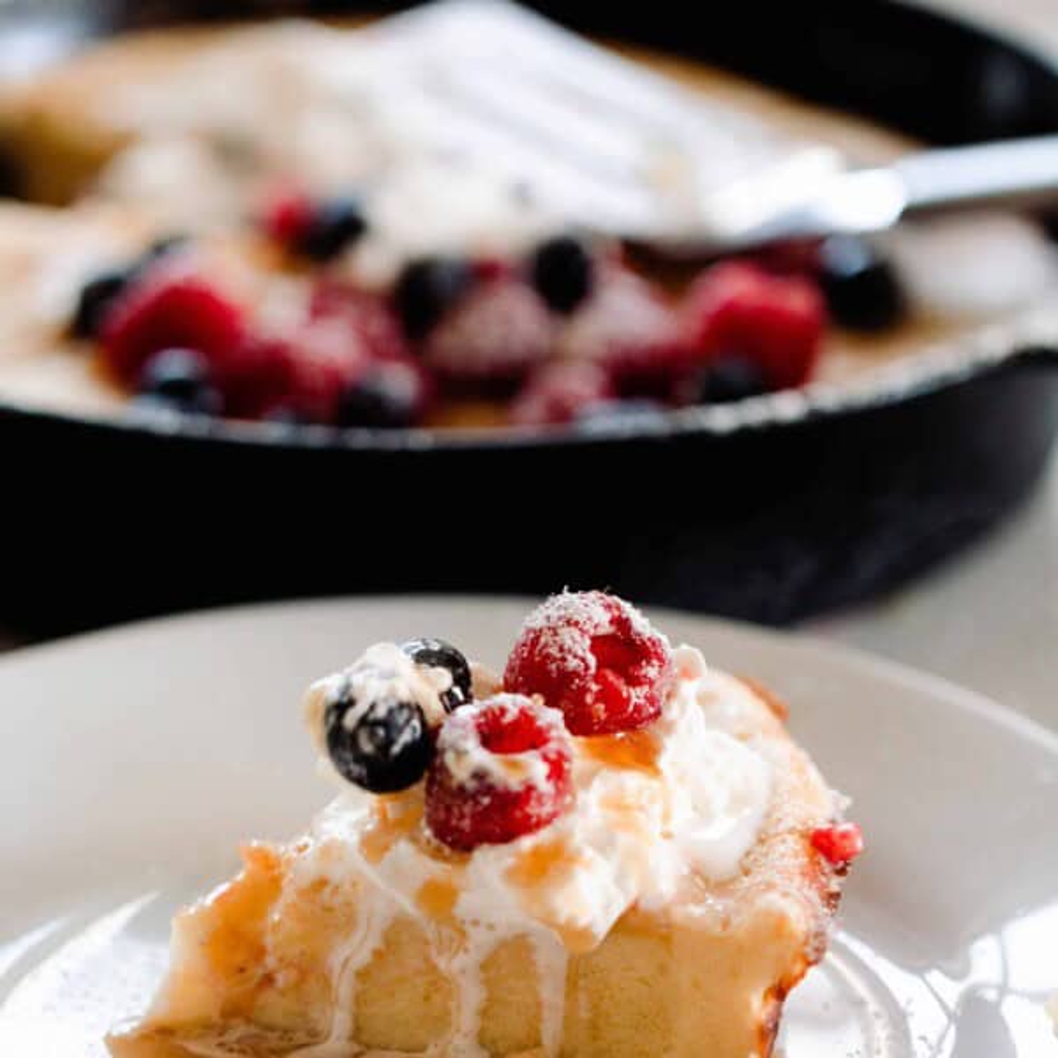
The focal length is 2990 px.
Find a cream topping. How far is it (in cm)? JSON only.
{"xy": [554, 866], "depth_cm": 35.9}
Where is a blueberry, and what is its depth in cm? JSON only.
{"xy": [378, 743], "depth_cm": 35.9}
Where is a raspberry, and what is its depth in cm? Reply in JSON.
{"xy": [591, 663], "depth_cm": 37.1}
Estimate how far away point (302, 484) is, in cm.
47.2
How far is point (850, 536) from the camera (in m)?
0.51
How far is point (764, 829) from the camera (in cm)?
38.4
